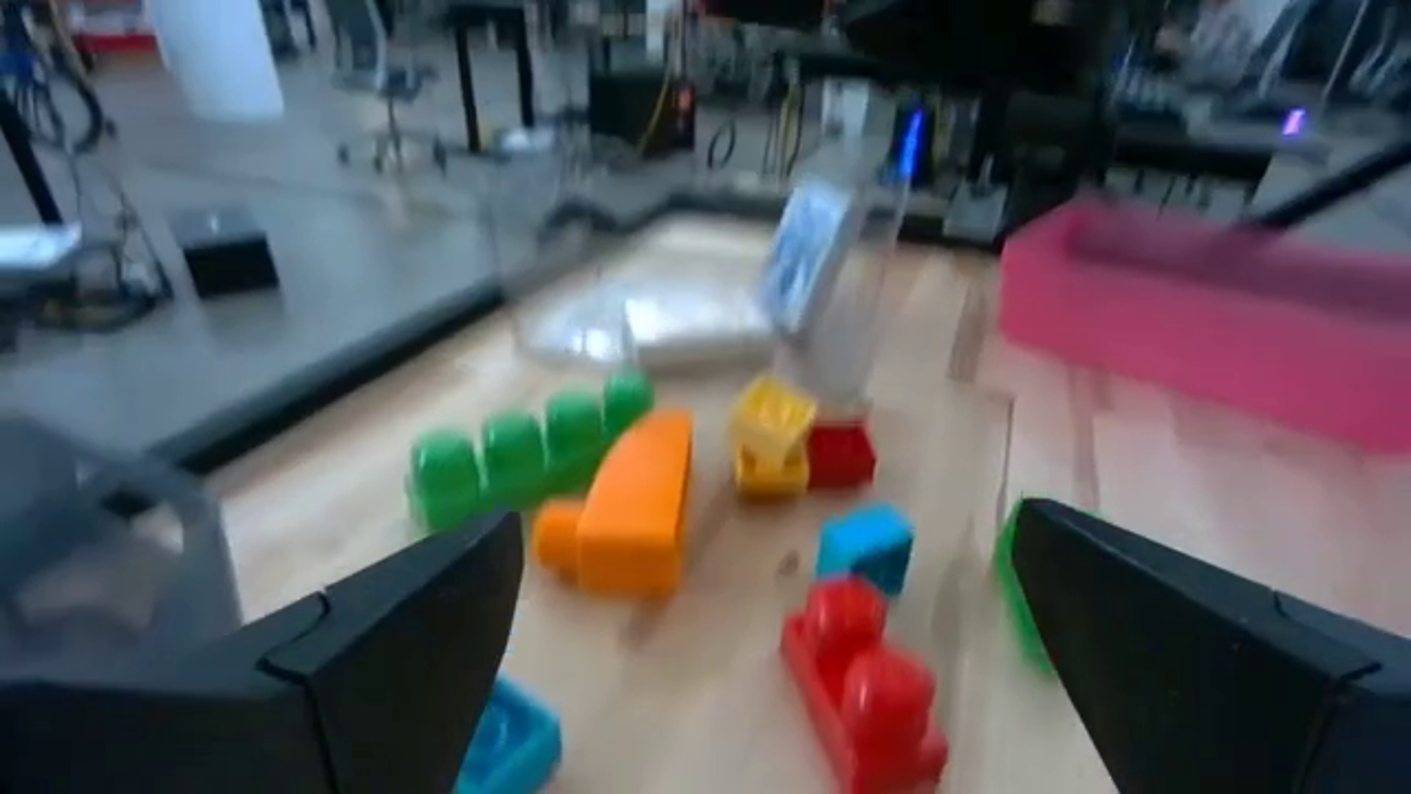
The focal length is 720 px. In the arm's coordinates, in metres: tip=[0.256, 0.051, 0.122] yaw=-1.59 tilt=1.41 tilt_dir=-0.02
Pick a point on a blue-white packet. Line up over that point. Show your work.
Blue-white packet: pixel (805, 248)
Going straight down, the gripper lands: below the picture
Offset right in the picture ~ 0.054 m
Offset up in the picture ~ 0.393 m
Picture right, in the arm's axes = (cos(yaw), sin(yaw)) = (cos(-1.59), sin(-1.59)) = (-0.019, -1.000)
Picture up, in the arm's axes = (-sin(yaw), cos(yaw)) = (1.000, -0.019)
Move = offset right * picture right + offset up * picture up = 0.054 * (-0.019, -1.000) + 0.393 * (1.000, -0.019) = (0.392, -0.061) m
New position = tip + move = (0.256, 0.051) + (0.392, -0.061) = (0.648, -0.010) m
Length of the move = sqrt(0.392**2 + (-0.061)**2) = 0.397 m
Lined up before moving (within 0.02 m)? 0.397 >= 0.02, so no
